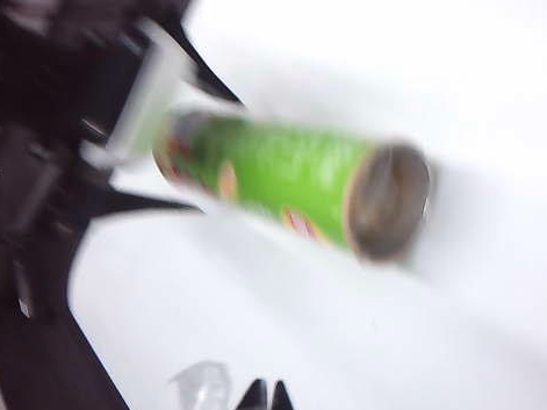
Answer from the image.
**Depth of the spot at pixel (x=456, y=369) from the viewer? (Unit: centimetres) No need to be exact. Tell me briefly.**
The spot at pixel (x=456, y=369) appears at a camera distance of 26 centimetres.

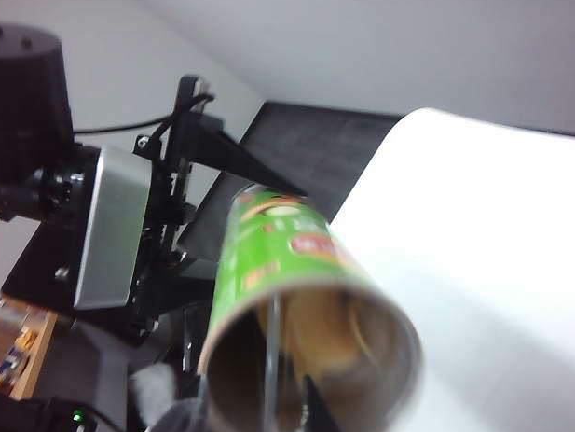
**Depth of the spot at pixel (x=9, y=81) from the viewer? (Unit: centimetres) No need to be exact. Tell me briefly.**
The spot at pixel (x=9, y=81) appears at a camera distance of 22 centimetres.

